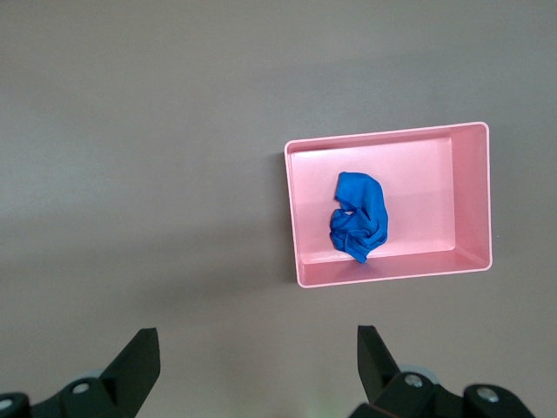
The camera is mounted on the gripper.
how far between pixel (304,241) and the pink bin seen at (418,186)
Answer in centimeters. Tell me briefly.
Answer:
It's about 23.8 cm.
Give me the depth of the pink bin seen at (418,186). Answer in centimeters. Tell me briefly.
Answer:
Somewhere near 63.0 cm.
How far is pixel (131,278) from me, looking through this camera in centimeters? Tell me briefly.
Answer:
Looks like 66.5 cm.
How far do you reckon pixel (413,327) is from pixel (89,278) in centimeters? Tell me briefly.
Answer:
Looks like 65.5 cm.
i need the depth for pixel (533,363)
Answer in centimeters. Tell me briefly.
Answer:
67.2 cm from the camera.
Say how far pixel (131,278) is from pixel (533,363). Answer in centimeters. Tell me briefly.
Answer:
They're about 82.4 cm apart.
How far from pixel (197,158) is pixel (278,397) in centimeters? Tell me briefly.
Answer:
Straight line: 51.2 cm.
